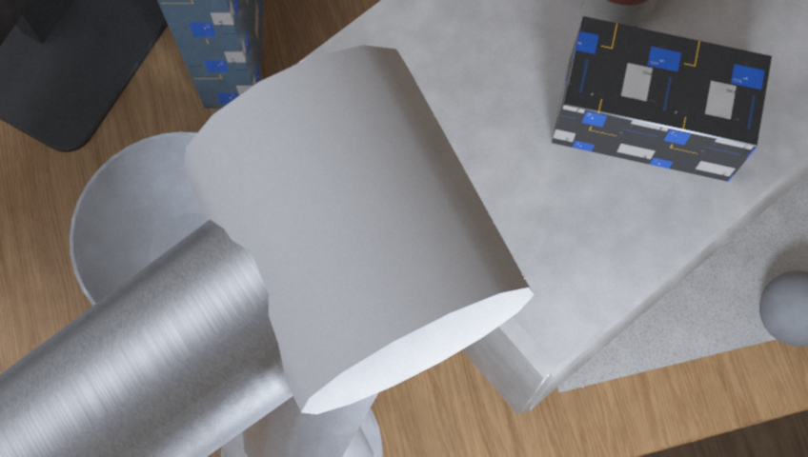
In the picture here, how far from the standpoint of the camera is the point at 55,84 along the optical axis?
1151 mm

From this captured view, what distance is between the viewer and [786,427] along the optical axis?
1972 mm

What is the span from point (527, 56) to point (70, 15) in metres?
0.484

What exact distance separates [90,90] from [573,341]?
0.545m

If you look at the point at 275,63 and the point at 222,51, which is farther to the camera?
the point at 275,63

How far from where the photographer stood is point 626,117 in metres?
0.837

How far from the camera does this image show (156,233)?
111.6 centimetres

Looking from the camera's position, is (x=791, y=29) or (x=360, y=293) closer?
(x=360, y=293)

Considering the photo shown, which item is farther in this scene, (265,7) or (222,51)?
(265,7)

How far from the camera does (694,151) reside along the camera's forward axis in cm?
86.6

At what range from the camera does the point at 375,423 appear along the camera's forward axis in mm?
1040

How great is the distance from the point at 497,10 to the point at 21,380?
1.827 feet

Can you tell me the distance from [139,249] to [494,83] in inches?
15.09

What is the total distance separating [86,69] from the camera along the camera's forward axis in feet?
3.788

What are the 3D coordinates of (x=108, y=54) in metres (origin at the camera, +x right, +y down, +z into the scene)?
(-0.283, -0.166, 1.159)

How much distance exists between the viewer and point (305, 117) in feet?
1.513

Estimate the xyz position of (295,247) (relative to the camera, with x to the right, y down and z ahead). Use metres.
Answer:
(-0.041, 0.007, 0.455)
